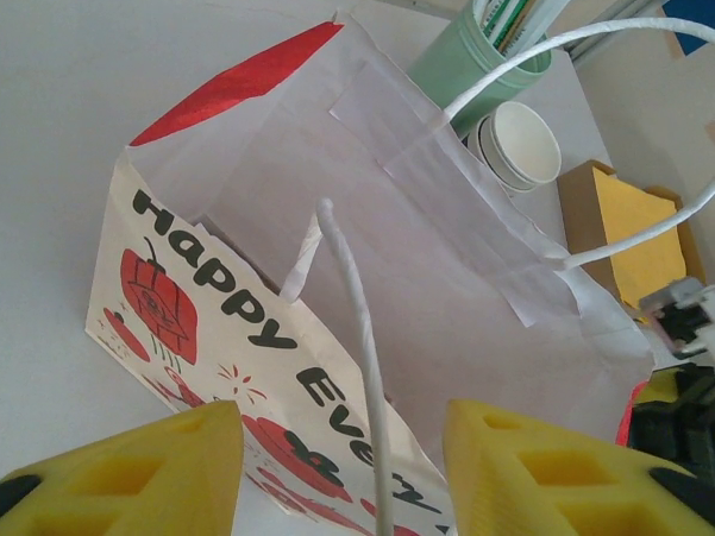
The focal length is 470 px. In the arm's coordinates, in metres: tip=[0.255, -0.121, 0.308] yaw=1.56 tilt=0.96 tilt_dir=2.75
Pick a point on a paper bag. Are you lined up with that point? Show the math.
Paper bag: pixel (453, 263)
Spot straight below the gripper: (151, 448)
Offset right in the image ~ 0.112 m
Offset up in the image ~ 0.086 m
Image right, in the arm's axes = (cos(yaw), sin(yaw)) = (cos(1.56), sin(1.56)) = (0.011, 1.000)
Image up, in the arm's axes = (-sin(yaw), cos(yaw)) = (-1.000, 0.011)
Move = offset right * image right + offset up * image up = 0.112 * (0.011, 1.000) + 0.086 * (-1.000, 0.011) = (-0.085, 0.113) m
Target = tip + move = (0.255, -0.121) + (-0.085, 0.113) = (0.170, -0.008) m
Length of the move = sqrt((-0.085)**2 + 0.113**2) = 0.141 m
Lined up (within 0.02 m)? 0.141 >= 0.02, so no
